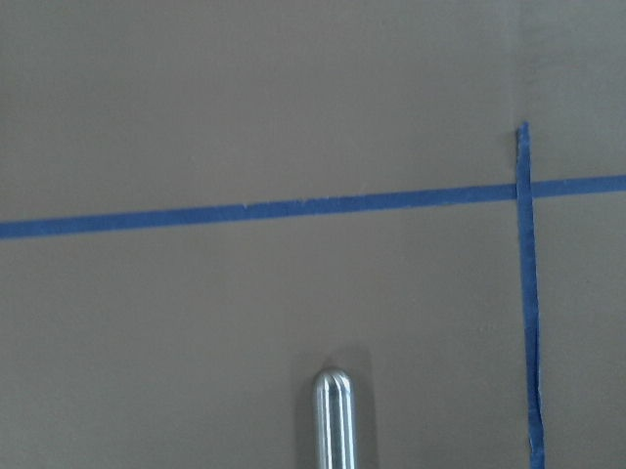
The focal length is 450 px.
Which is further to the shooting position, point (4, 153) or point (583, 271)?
point (583, 271)

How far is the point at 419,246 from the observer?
271 millimetres

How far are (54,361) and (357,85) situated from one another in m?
0.237

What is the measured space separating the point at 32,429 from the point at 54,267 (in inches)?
3.78

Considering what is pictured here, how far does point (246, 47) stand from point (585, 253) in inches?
9.32

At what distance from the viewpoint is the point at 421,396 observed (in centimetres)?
27.6

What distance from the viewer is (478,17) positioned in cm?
26.7

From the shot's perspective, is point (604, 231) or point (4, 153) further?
point (604, 231)

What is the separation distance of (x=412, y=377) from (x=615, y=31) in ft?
0.795

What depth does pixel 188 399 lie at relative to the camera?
0.267 meters

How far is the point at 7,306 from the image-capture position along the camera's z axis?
25.8 cm

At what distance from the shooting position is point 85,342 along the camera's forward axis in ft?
0.859

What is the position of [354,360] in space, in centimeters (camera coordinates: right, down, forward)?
(2.5, 7.4, 27.2)

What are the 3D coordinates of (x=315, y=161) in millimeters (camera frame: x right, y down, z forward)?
(1, -44, 265)

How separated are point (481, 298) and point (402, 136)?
0.356 ft

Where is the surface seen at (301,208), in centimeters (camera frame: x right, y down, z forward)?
(-0.7, -1.7, 26.6)

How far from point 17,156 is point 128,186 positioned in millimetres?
63

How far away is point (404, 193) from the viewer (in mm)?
269

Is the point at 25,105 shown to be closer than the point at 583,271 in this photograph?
Yes

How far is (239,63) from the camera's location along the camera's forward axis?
0.259 m

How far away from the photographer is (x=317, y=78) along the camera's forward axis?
0.262 m
